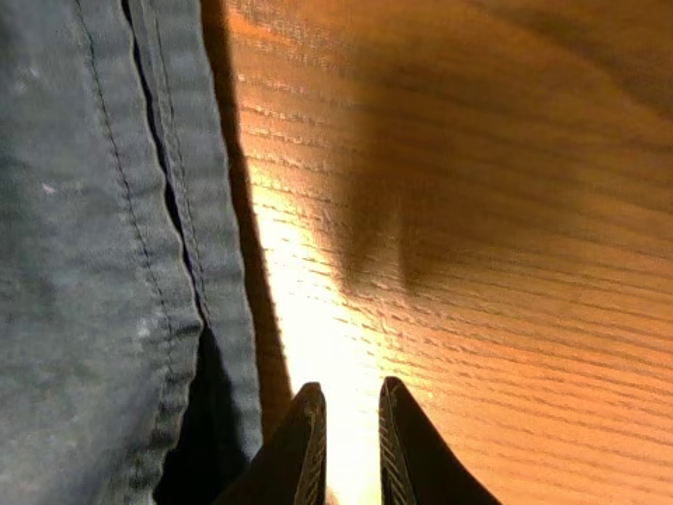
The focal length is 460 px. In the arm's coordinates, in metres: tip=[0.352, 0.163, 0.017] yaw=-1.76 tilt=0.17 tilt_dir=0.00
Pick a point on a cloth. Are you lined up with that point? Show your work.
Cloth: at (77, 302)
Going straight down, the gripper lands at: (352, 350)
Offset right in the image ≈ -0.069 m
Offset up in the image ≈ 0.016 m
Image right, in the arm's axes = (cos(yaw), sin(yaw)) = (cos(-1.76), sin(-1.76)) = (-0.188, -0.982)
Image up, in the arm's axes = (-sin(yaw), cos(yaw)) = (0.982, -0.188)
Move = offset right * image right + offset up * image up = -0.069 * (-0.188, -0.982) + 0.016 * (0.982, -0.188) = (0.029, 0.065) m
New position = tip + move = (0.352, 0.163) + (0.029, 0.065) = (0.381, 0.228) m
Distance to move = sqrt(0.029^2 + 0.065^2) = 0.071 m
Lined up (within 0.02 m)? 0.071 >= 0.02, so no
